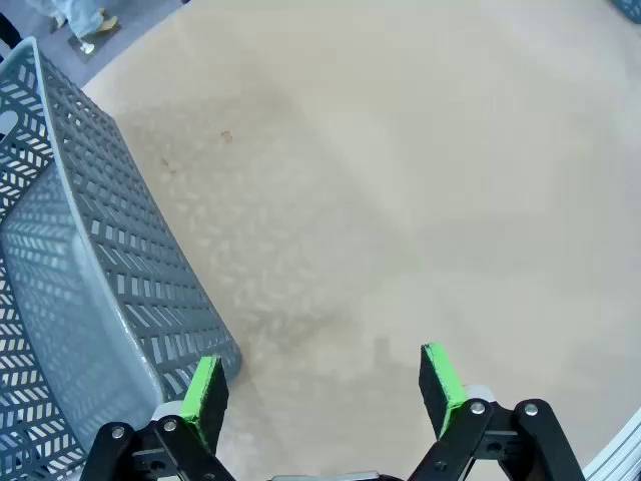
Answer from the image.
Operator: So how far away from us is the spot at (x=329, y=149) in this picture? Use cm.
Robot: roughly 27 cm
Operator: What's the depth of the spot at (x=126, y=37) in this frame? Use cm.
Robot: roughly 145 cm
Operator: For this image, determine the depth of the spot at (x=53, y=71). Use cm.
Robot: roughly 20 cm
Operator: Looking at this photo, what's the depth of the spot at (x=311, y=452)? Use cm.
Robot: roughly 23 cm
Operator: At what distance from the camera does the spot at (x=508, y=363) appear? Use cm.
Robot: roughly 22 cm
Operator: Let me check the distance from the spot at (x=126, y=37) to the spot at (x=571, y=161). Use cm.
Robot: roughly 195 cm
